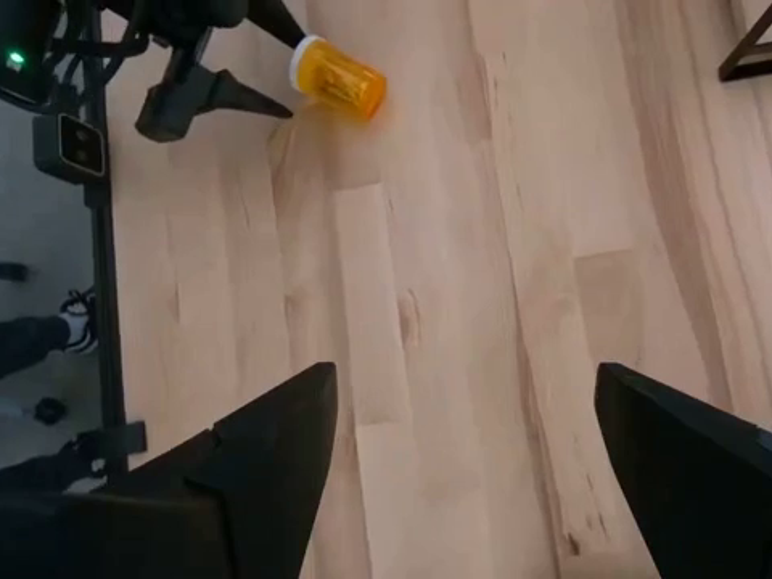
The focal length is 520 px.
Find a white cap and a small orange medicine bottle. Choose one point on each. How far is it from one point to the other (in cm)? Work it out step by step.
White cap: at (311, 39), depth ≈ 40.2 cm
Small orange medicine bottle: at (340, 81), depth ≈ 40.3 cm
Gap in the image plane ≈ 3.9 cm
Depth gap = 40.3 - 40.2 = 0.1 cm
Distance = sqrt(gap in the image plane^2 + depth gap^2) = sqrt(3.9^2 + 0.1^2) = 3.9 cm
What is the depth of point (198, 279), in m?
0.439
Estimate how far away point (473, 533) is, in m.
0.388
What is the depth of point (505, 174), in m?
0.413
